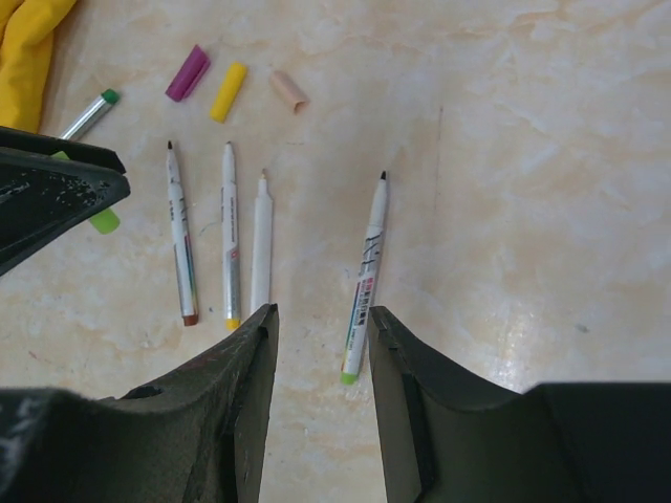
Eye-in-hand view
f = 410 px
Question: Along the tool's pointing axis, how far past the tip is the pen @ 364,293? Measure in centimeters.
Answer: 6.9cm

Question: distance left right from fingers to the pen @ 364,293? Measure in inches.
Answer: 0.9in to the right

